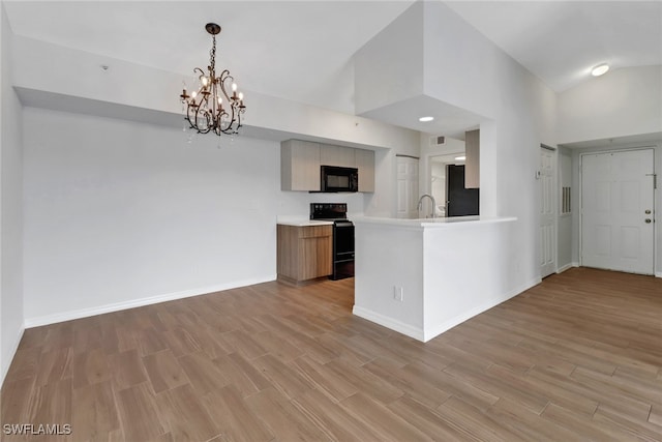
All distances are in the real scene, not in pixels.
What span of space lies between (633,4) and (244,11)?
3751 mm

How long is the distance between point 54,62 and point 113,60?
45cm

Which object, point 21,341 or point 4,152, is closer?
point 4,152

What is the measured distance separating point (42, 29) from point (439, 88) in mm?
3406

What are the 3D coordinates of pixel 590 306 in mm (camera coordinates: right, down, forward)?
(2996, 993, 3652)

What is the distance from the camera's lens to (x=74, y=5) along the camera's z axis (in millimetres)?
2484

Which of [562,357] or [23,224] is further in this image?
[23,224]

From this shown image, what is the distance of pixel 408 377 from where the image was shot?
7.24 ft

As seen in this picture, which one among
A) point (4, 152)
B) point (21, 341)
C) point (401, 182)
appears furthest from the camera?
point (401, 182)

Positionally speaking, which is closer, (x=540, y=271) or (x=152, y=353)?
(x=152, y=353)

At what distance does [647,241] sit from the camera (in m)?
5.14

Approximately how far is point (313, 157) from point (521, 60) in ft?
10.1

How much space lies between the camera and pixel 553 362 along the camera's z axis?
7.86ft

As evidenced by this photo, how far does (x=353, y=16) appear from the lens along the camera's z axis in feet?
9.77

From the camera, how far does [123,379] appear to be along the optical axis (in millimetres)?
2213

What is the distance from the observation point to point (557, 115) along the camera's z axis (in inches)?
205

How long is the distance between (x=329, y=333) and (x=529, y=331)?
1.87m

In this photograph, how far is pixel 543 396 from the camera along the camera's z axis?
1981 mm

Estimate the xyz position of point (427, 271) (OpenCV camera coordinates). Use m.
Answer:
(0.85, 0.45, 2.79)

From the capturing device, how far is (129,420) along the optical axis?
1.79 metres

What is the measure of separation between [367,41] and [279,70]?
3.44ft

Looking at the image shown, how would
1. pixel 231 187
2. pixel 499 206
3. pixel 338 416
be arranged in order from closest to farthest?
pixel 338 416
pixel 499 206
pixel 231 187

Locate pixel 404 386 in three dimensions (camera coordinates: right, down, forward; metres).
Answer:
(0.49, 1.10, 2.10)
